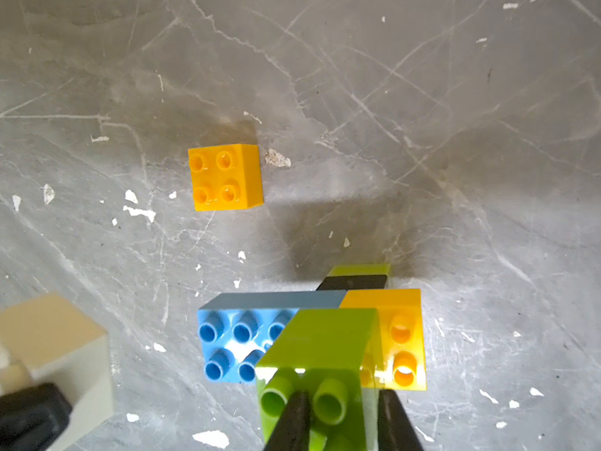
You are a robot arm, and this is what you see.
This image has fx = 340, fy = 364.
The distance between the lens and the yellow brick at column 224, row 168 is 17.2 cm.
The approach-axis offset between the TCP and the blue brick at column 241, row 321 is 4.4 cm.
The side-to-side move that centers the gripper on the lime green brick at column 324, row 356 is 0.5 cm to the left.
The depth of the lime green brick at column 324, row 356 is 9.4 cm.
